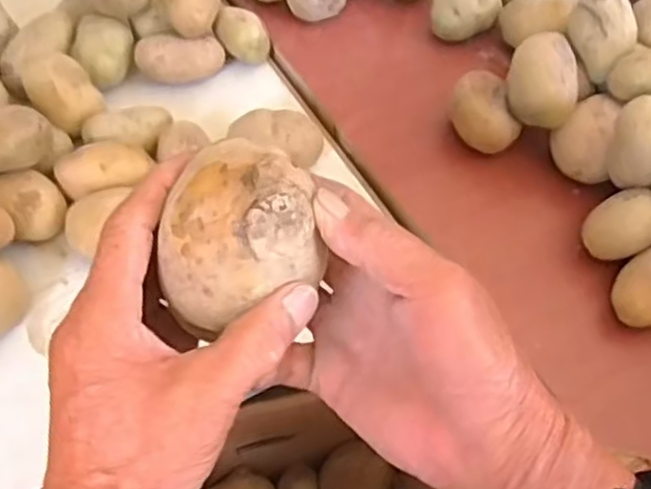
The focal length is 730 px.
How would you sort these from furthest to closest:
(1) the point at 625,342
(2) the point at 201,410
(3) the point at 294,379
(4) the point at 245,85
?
(4) the point at 245,85
(1) the point at 625,342
(3) the point at 294,379
(2) the point at 201,410

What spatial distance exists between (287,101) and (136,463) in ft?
1.36

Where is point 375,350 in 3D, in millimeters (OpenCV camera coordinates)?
(23, 49, 339)

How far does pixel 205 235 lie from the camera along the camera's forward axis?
297 millimetres

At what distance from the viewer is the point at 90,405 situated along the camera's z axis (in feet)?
0.93

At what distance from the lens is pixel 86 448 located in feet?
0.92

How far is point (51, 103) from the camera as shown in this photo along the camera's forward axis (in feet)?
1.92

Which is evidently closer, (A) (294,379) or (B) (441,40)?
(A) (294,379)

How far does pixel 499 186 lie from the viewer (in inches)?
22.72

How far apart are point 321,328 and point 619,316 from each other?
0.26 m

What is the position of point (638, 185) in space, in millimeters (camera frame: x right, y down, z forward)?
(226, -43, 522)

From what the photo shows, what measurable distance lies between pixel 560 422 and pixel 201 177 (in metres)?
0.18

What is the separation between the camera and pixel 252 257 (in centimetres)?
29.7

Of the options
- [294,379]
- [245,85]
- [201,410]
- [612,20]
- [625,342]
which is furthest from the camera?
[245,85]

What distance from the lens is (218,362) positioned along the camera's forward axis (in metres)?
0.28

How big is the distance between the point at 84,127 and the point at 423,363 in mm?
391

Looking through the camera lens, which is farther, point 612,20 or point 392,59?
point 392,59

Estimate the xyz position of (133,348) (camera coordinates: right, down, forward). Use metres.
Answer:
(-0.075, 0.041, 0.292)

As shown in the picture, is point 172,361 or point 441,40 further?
point 441,40

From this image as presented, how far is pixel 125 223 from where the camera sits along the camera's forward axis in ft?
1.00

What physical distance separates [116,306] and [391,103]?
38.2 cm

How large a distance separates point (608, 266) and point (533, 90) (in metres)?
0.14

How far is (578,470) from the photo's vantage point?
0.942ft
